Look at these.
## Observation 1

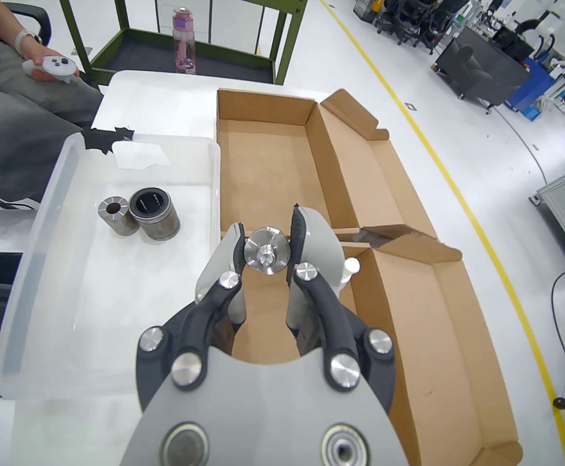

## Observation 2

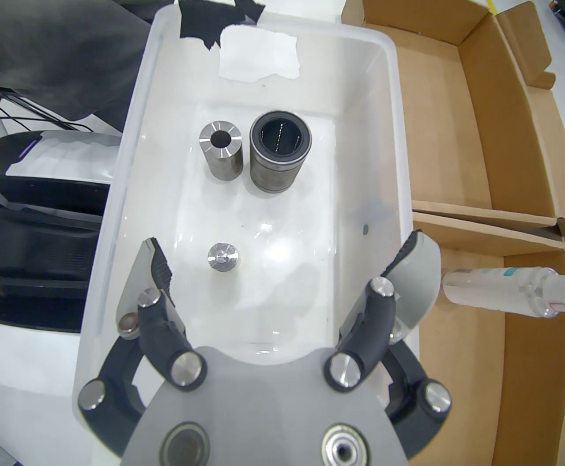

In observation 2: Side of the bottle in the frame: right.
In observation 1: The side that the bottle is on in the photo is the left.
